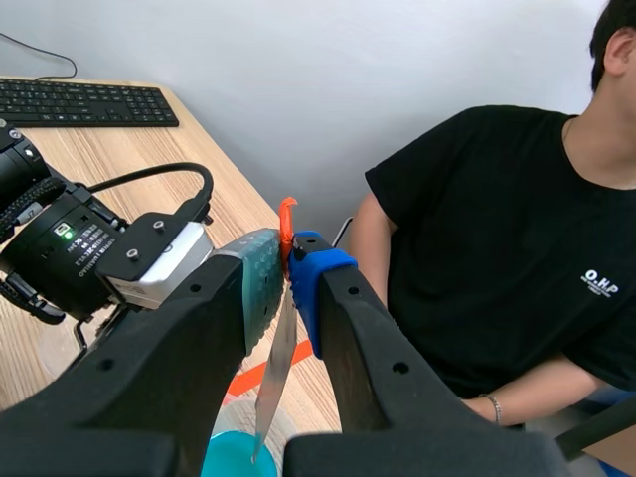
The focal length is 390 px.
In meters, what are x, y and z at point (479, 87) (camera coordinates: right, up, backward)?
(0.325, 0.311, -0.808)

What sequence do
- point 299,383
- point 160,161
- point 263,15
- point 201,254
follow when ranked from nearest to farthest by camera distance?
point 201,254 < point 299,383 < point 160,161 < point 263,15

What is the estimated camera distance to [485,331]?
65.3 cm

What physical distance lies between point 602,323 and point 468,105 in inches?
19.41

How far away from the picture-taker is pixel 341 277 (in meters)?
0.097

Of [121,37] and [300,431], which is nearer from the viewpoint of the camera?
[300,431]

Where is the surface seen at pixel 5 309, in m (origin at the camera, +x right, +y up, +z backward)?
(-0.319, -0.073, -0.384)

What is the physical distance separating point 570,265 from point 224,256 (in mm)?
620

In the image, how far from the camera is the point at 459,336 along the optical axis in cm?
66.8

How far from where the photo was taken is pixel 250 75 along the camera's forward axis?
0.796 metres

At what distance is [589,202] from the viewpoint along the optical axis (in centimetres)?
55.8

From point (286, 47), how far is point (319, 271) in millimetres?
767

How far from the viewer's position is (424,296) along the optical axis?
0.691 metres

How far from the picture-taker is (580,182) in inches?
22.03

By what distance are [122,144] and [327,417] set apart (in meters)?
0.524

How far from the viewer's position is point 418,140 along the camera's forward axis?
27.64 inches

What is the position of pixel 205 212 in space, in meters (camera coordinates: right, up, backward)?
(-0.071, 0.015, -0.234)

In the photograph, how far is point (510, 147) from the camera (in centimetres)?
60.4

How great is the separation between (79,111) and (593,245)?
2.712 feet

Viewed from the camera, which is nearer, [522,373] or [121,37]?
[522,373]

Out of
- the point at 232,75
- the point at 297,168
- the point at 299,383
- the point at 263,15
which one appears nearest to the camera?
the point at 299,383

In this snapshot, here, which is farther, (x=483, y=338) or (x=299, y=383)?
(x=483, y=338)

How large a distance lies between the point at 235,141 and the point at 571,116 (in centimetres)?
65.8
